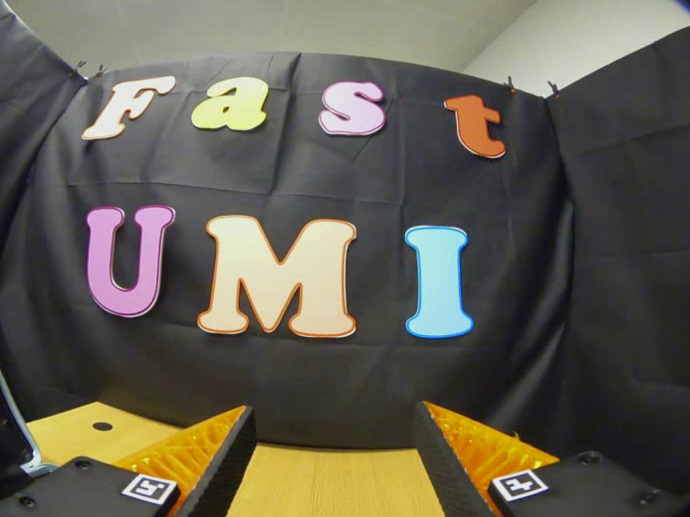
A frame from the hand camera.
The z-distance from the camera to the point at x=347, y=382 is 67 centimetres.
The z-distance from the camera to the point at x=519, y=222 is 81 centimetres.
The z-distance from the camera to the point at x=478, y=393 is 70 centimetres.
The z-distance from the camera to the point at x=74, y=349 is 60 centimetres.
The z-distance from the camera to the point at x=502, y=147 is 88 centimetres.
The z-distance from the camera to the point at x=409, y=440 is 66 centimetres.
